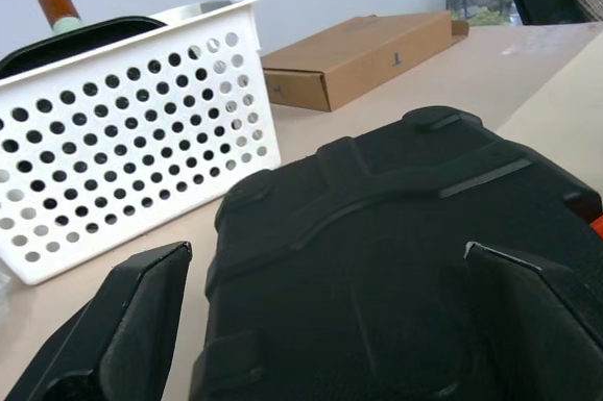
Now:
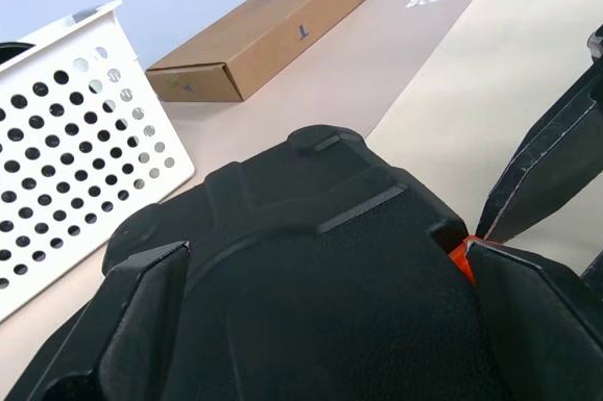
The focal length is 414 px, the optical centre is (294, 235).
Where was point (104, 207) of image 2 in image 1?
[196, 179]
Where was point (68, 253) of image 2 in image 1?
[155, 213]
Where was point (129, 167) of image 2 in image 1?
[227, 147]
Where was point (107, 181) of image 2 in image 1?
[205, 156]
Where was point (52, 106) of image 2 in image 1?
[179, 77]
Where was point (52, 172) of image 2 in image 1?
[162, 136]
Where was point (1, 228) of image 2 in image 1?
[106, 177]
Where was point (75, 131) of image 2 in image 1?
[191, 104]
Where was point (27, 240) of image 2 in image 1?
[124, 193]
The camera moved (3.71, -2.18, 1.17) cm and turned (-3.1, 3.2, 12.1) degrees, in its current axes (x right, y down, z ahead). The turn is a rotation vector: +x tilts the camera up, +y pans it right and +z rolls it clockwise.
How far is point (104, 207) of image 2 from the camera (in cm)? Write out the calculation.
Match in image 1: (196, 179)
Lens distortion: small
Without the rotation = (196, 179) rotated by (3.1, -3.2, -12.1) degrees = (158, 180)
Disparity in x = 158 − 104 = 54 px
Pixels from centre = 158 − 294 = -136 px
Depth = (focal length × move right − pixels from centre × move ahead) / disparity = (414 × 3.71 − (-136) × 1.17) / 54 = (1535.94 − (-159.12)) / 54 = 1695.06 / 54 = 31.4 cm
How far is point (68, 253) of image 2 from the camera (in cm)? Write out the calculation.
Match in image 1: (155, 213)
Lens distortion: small
Without the rotation = (155, 213) rotated by (3.1, -3.2, -12.1) degrees = (125, 223)
Disparity in x = 125 − 68 = 57 px
Pixels from centre = 125 − 294 = -169 px
Depth = (focal length × move right − pixels from centre × move ahead) / disparity = (414 × 3.71 − (-169) × 1.17) / 57 = (1535.94 − (-197.73)) / 57 = 1733.67 / 57 = 30.4 cm
